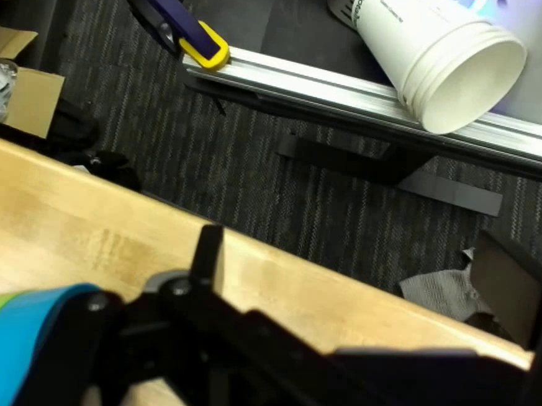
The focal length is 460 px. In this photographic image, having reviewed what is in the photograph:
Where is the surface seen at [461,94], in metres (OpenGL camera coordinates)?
(0.127, 0.072, -0.303)

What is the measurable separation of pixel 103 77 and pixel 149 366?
1.30 meters

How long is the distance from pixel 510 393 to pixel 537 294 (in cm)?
5.3

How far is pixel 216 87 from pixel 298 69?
73mm

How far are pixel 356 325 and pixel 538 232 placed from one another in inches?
38.91

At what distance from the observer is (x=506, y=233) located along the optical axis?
3.520 feet

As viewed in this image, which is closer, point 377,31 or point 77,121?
point 377,31

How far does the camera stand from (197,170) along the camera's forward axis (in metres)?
1.22

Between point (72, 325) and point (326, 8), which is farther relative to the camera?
point (326, 8)

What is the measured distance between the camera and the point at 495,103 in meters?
0.32

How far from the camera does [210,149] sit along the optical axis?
1221 millimetres

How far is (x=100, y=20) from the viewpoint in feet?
4.24

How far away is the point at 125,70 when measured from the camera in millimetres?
1268

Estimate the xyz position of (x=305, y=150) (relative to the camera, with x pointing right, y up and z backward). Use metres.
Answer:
(0.086, 0.133, -1.152)

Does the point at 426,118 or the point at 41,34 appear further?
the point at 41,34

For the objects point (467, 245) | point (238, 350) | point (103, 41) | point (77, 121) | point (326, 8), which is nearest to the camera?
point (238, 350)

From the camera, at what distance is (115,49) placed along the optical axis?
1277 millimetres

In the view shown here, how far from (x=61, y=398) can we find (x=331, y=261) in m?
1.08

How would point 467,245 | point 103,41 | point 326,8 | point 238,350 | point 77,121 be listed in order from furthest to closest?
point 103,41 > point 77,121 > point 467,245 > point 326,8 > point 238,350

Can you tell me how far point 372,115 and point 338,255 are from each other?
2.698ft

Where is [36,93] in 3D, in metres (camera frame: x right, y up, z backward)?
(-0.558, 0.262, -1.075)

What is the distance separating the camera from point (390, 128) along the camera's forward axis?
1.169 feet

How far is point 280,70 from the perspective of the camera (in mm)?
349
